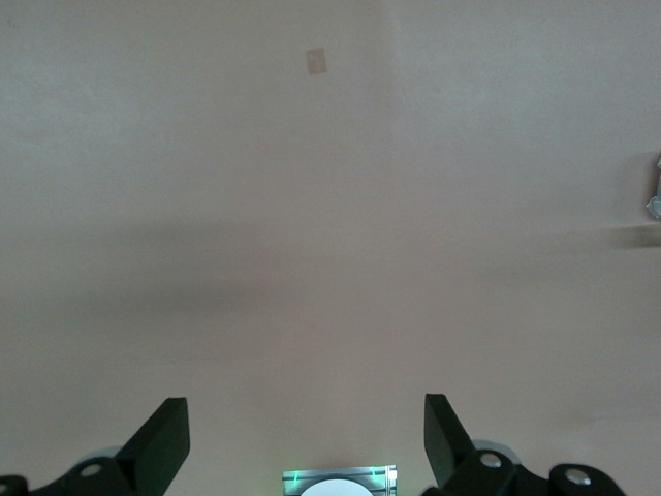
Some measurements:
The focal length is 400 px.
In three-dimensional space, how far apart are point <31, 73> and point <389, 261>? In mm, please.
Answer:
roughly 530 millimetres
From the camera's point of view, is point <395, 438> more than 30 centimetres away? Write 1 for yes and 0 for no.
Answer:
1
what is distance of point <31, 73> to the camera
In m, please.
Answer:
roughly 0.505 metres
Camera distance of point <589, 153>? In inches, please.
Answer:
roughly 21.8 inches
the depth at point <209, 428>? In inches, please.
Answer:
roughly 25.5 inches
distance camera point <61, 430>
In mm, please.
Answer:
roughly 638 millimetres
